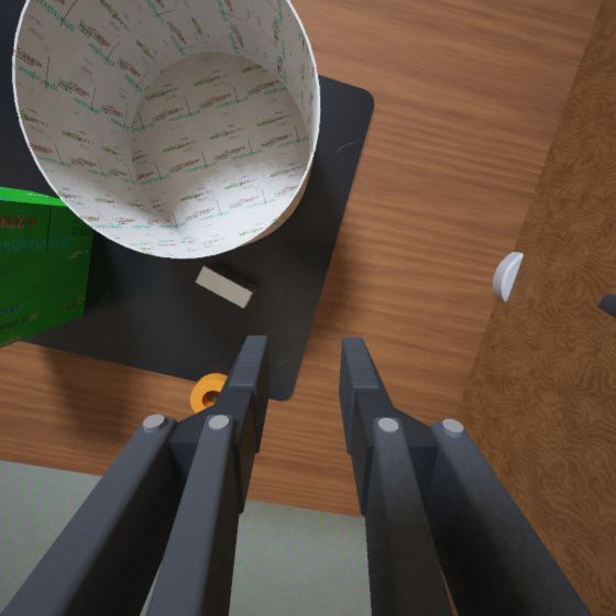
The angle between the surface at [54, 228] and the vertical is 0°.
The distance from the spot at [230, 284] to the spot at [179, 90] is 23 centimetres.
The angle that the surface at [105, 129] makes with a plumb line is 1°.
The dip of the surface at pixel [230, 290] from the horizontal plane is 0°.
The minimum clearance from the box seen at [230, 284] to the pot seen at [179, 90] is 2 centimetres.
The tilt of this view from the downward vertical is 14°.
